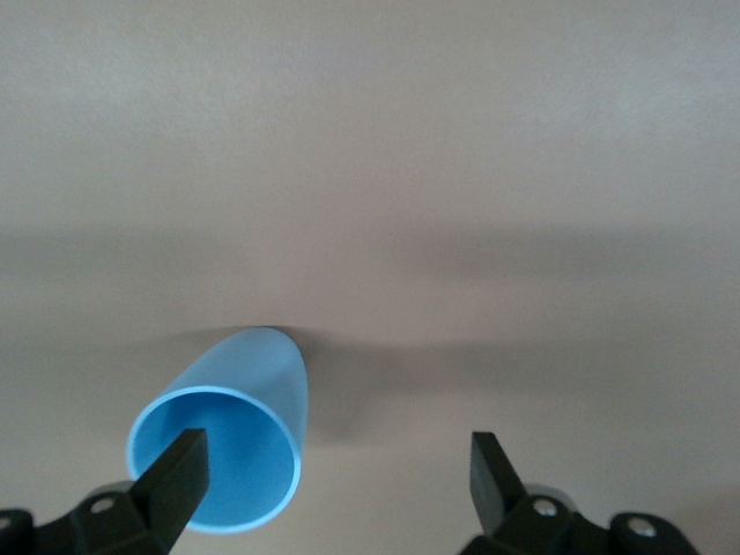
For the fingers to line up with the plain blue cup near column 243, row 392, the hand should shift 1.8 inches left.
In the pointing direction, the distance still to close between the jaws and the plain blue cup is 1.5 inches.
